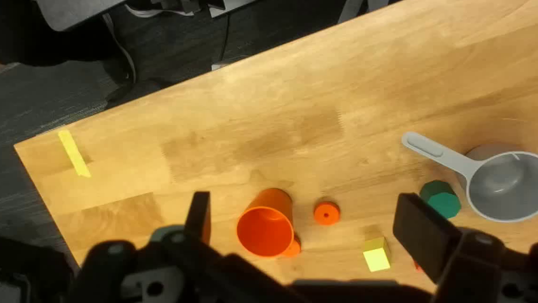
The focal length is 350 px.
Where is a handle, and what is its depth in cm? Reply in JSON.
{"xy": [416, 142], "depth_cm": 39.7}
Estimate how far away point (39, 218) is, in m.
1.693
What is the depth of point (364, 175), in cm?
47.9
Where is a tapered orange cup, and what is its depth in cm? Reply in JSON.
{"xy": [264, 226], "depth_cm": 51.8}
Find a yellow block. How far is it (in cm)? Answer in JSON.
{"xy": [376, 251], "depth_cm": 48.3}
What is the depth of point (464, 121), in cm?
42.5
